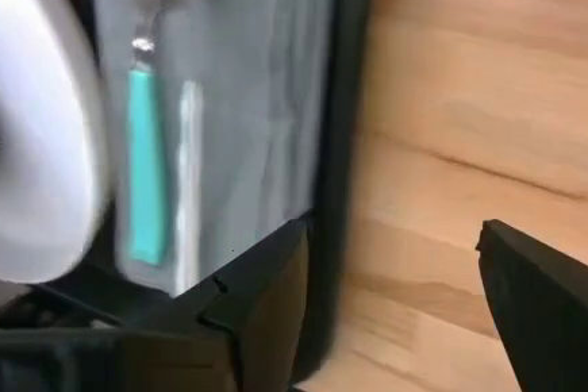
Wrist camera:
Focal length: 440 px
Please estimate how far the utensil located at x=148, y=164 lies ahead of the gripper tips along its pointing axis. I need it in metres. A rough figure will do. Around 0.12m forward.
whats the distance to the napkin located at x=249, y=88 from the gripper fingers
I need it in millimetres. The gap is 115mm.
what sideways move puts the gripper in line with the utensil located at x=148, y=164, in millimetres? Something like 123mm to the left.
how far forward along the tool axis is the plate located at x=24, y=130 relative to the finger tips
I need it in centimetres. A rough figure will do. About 16cm, forward only.
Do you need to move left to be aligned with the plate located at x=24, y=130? Yes.
